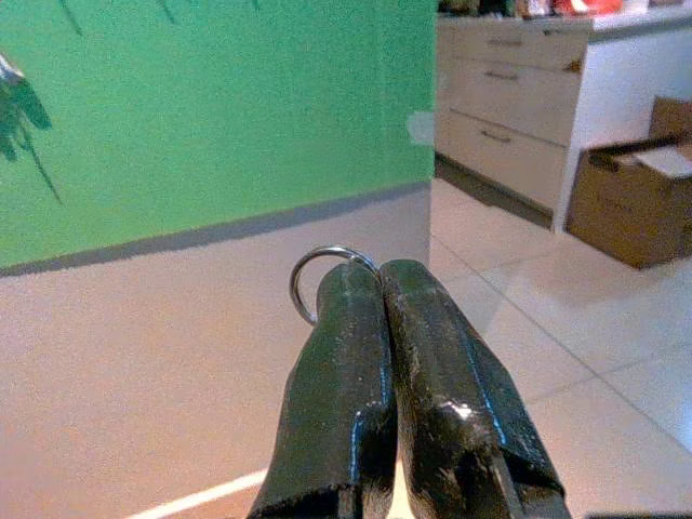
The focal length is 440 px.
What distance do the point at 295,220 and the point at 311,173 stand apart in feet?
0.238

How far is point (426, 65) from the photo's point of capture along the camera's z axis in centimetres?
57.1

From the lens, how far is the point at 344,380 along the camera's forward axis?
0.061 meters

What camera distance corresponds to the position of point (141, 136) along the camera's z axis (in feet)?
1.683

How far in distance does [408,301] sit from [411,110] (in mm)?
564

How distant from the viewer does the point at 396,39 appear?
1.783 feet

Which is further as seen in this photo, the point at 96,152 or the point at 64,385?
the point at 64,385

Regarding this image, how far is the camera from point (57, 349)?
0.618 metres

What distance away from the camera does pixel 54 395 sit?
25.69 inches

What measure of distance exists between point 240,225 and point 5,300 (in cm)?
31.5

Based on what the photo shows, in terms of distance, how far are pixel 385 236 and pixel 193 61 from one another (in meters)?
0.357

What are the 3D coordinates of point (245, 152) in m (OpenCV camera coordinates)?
(-0.129, -0.132, 0.559)

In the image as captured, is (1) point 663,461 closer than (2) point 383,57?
No

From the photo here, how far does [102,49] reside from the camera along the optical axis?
0.463m

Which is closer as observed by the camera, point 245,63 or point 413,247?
point 245,63

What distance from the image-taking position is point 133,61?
0.475 m

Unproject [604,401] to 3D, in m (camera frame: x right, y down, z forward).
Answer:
(0.570, 0.321, 0.965)
